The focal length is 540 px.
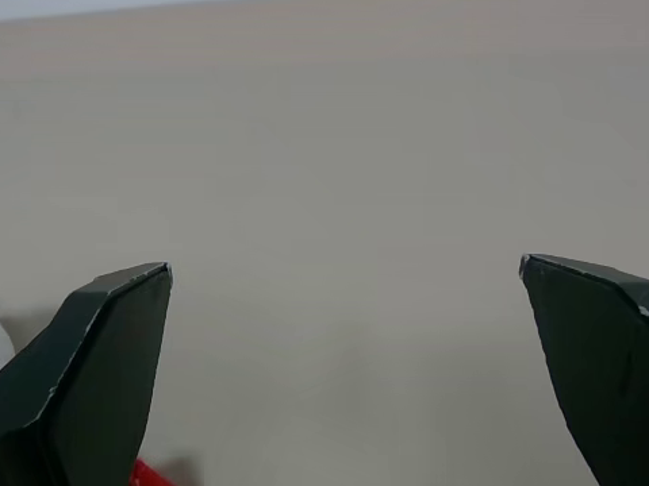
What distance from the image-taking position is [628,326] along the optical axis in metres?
0.076

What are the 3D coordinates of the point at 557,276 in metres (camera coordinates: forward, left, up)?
(0.094, -0.039, -0.006)

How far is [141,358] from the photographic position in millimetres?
84

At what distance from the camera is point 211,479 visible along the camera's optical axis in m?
0.199

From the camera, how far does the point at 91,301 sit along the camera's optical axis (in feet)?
0.240

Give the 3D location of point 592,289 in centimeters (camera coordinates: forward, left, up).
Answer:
(8.4, -4.1, -0.7)

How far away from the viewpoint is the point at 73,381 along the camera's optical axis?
62 millimetres

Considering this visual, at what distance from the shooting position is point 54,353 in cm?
6.4

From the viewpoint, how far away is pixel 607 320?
0.266 ft

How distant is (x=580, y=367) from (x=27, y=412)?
0.261 feet

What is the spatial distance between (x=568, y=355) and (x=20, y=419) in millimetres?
81

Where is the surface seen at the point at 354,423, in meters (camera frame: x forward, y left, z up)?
(0.207, -0.011, -0.068)

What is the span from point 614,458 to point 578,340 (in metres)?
0.017

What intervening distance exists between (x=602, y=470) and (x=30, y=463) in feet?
0.257

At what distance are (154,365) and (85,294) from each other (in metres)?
0.023

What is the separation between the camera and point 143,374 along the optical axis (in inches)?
3.38

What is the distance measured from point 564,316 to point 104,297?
7.4 cm

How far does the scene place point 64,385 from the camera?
6.1cm
